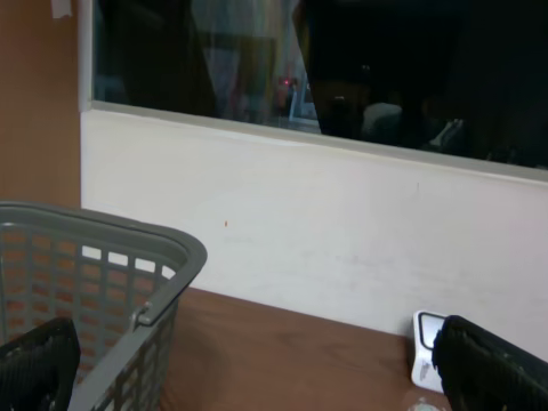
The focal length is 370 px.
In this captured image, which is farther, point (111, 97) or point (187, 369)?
point (111, 97)

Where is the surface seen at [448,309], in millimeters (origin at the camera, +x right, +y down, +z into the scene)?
(347, 209, 757)

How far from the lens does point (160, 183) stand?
789 mm

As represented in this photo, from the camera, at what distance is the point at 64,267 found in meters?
0.458

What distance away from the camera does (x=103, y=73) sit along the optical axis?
77.7 cm

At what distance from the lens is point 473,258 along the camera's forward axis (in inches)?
28.48

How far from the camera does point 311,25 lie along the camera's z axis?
69.2 centimetres

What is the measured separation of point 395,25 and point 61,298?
696 millimetres

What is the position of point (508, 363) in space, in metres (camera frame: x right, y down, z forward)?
(0.043, 0.029, 0.070)

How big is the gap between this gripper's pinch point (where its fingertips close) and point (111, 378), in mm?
173

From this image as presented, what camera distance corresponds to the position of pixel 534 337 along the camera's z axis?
2.448 ft

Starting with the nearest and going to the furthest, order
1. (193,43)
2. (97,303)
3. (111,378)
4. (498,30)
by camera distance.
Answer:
(111,378) < (97,303) < (498,30) < (193,43)

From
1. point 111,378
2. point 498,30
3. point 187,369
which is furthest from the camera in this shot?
point 498,30

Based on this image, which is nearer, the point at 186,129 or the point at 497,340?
the point at 497,340

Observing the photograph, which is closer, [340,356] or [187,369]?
[187,369]

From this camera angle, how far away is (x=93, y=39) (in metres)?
0.749

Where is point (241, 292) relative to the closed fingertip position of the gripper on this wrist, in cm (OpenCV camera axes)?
(-6.8, 16.1, 72.9)

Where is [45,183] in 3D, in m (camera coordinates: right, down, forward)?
(-0.452, -0.044, 0.704)

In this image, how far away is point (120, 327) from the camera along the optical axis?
1.503ft

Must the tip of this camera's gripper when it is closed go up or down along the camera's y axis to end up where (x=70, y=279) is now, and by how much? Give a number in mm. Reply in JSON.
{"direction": "down", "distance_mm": 60}

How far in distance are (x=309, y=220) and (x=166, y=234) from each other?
389mm

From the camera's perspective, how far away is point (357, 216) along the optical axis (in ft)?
2.421

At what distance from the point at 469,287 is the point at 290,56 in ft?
1.858

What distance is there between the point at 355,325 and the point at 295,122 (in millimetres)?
442

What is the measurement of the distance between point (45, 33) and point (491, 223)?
34.61 inches

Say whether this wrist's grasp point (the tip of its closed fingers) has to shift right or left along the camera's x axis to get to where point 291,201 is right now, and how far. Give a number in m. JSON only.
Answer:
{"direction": "right", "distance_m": 0.040}

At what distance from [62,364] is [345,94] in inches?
27.69
